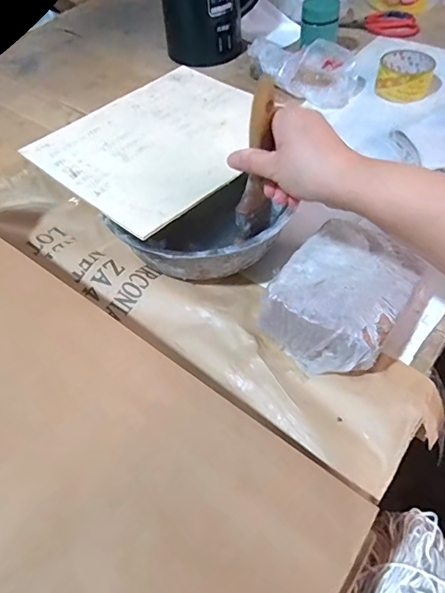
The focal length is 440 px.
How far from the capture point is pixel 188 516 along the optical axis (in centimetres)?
31.7

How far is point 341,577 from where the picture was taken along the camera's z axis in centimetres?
30.6

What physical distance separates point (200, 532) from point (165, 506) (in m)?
0.031

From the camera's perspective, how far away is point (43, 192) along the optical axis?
619 mm

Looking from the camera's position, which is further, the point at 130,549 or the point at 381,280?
the point at 381,280

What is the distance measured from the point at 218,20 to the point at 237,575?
842 mm

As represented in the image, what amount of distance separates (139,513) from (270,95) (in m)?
0.340

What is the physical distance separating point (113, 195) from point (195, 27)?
506mm

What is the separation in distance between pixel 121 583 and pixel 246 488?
104 mm

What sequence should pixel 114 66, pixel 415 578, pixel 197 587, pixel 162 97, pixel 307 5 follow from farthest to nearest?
pixel 114 66, pixel 307 5, pixel 162 97, pixel 415 578, pixel 197 587

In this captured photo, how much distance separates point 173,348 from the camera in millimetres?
451

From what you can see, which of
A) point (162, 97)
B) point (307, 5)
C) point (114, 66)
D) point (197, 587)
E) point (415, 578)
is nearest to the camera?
point (197, 587)

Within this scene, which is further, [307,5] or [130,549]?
[307,5]

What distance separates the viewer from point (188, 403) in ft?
1.173

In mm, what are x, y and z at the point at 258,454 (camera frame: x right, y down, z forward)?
(27, 122, 341)

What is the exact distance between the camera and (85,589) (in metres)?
0.284

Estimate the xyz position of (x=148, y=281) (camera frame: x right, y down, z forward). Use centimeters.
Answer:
(-8.2, -1.6, 49.2)

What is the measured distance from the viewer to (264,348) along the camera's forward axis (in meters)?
0.439

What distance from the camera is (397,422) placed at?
0.382 m

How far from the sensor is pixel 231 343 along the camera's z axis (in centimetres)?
44.0

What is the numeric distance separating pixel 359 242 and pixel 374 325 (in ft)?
0.351

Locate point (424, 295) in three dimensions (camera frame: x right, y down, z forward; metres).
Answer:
(0.217, -0.002, 0.475)

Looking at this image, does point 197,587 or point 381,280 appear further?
point 381,280
